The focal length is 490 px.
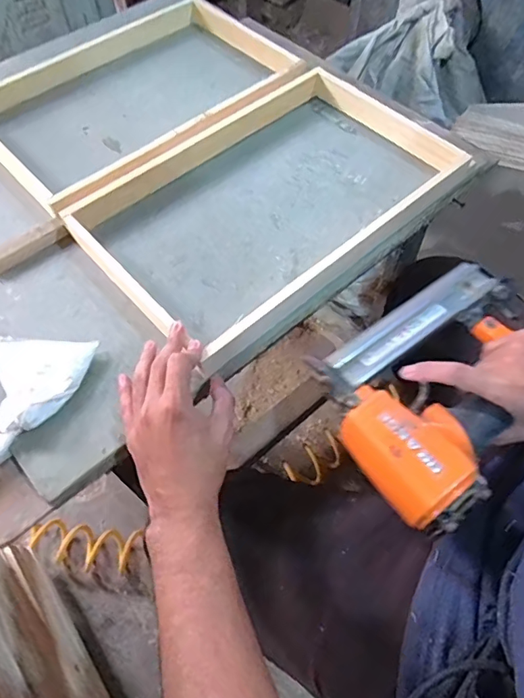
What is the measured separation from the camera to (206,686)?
286 millimetres

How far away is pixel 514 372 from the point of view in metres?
0.375

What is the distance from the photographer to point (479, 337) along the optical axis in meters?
0.449

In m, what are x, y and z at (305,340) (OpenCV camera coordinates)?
(0.092, -0.018, 1.039)

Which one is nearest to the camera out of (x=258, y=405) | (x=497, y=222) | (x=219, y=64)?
(x=219, y=64)

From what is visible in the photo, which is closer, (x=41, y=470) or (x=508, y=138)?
(x=41, y=470)

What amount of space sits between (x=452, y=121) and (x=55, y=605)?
3.143ft

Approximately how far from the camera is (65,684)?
58.0cm

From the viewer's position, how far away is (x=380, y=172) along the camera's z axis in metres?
0.595

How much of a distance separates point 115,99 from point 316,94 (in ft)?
0.895

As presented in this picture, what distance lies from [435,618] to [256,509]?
0.197 m

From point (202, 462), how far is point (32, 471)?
0.148 meters

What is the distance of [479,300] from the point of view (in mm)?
461

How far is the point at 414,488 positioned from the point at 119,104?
0.615 metres

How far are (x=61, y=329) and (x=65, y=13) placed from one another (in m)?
1.174

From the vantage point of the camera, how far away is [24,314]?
49.1cm

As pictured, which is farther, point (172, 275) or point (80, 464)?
point (172, 275)

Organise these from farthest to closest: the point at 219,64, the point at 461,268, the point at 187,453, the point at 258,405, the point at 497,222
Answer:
1. the point at 258,405
2. the point at 497,222
3. the point at 219,64
4. the point at 461,268
5. the point at 187,453

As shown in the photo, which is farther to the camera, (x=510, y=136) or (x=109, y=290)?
(x=510, y=136)

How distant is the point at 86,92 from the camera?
0.680 metres

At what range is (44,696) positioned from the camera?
0.508 m

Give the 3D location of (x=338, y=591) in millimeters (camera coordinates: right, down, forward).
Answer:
(65, 206, 419)

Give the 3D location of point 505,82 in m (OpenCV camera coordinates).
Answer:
(0.399, -0.436, 0.806)
